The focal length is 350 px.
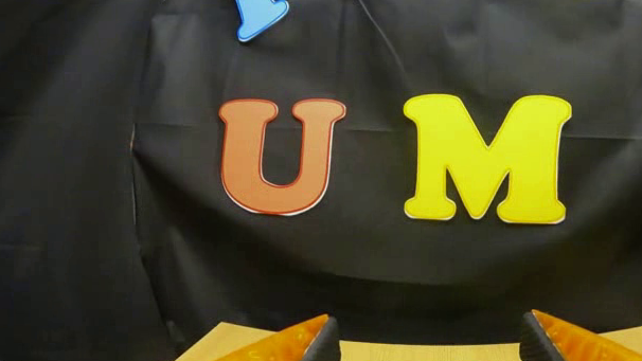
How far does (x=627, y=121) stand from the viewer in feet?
1.51

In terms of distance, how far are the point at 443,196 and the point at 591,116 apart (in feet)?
1.18

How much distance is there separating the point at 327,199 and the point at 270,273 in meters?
0.25

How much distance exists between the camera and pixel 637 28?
0.41 m

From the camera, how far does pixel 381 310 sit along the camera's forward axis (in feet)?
2.29

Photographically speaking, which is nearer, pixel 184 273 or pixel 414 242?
pixel 414 242

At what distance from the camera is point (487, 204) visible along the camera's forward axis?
0.60 m

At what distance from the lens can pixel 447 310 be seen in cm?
65.9

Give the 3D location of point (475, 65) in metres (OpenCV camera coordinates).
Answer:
(0.286, -0.259, 0.573)

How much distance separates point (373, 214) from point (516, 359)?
17.93 inches

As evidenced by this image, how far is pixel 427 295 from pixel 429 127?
40.5 centimetres

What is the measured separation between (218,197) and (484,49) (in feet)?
2.23

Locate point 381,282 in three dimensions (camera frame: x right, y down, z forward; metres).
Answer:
(0.118, 0.246, 0.686)

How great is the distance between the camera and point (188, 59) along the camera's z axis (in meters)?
0.81

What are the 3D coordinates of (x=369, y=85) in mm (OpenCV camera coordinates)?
(91, -221, 666)

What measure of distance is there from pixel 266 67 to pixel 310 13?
0.17 meters

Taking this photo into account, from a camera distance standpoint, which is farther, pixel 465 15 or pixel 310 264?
pixel 310 264

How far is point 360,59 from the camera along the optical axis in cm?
67.0

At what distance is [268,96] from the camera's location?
2.456ft

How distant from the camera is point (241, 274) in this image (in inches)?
30.95
